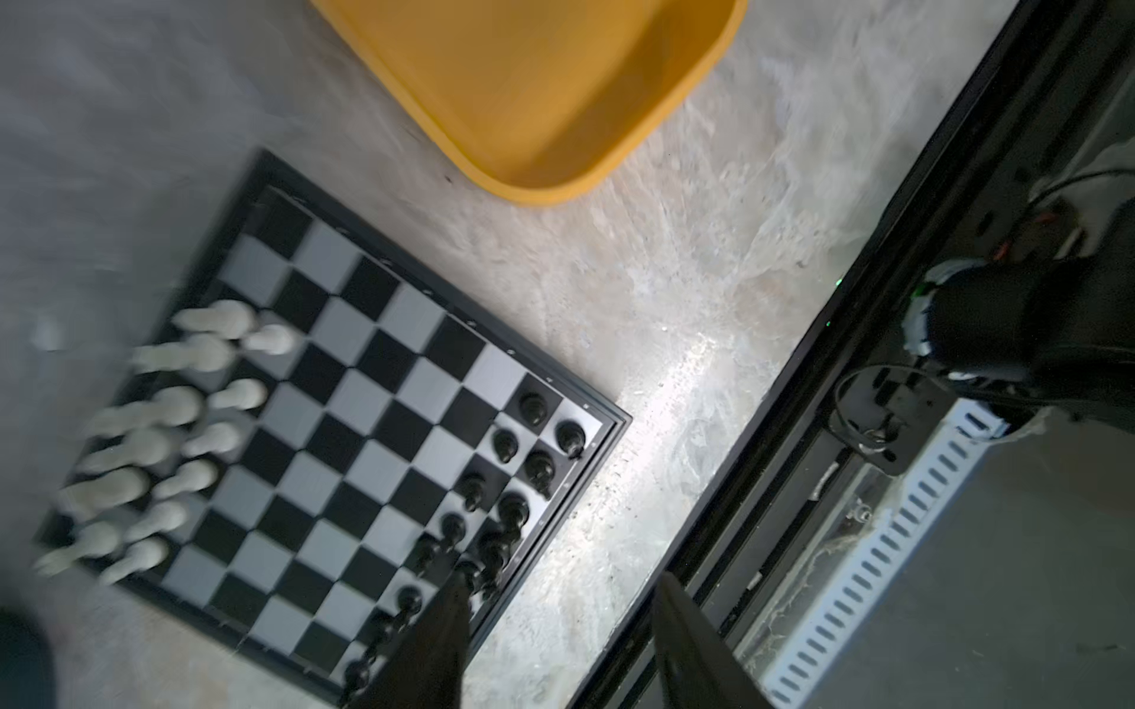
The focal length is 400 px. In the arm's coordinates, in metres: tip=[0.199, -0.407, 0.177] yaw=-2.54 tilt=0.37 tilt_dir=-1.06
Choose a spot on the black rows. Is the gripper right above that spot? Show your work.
Black rows: pixel (492, 509)
Going straight down, the gripper lands at: (545, 430)
Error right in the picture ≈ -0.033 m
Error up in the picture ≈ -0.046 m
Picture right, in the arm's axes = (cos(yaw), sin(yaw)) = (cos(-2.54), sin(-2.54)) = (-0.824, -0.566)
Picture up, in the arm's axes = (-sin(yaw), cos(yaw)) = (0.566, -0.824)
Move = error right * picture right + error up * picture up = -0.033 * (-0.824, -0.566) + (-0.046) * (0.566, -0.824) = (0.001, 0.057) m
Goal = tip + move = (0.199, -0.407) + (0.001, 0.057) = (0.200, -0.350) m
Distance to move = sqrt(0.001^2 + 0.057^2) = 0.057 m
Lined up (within 0.02 m)? 0.057 >= 0.02, so no
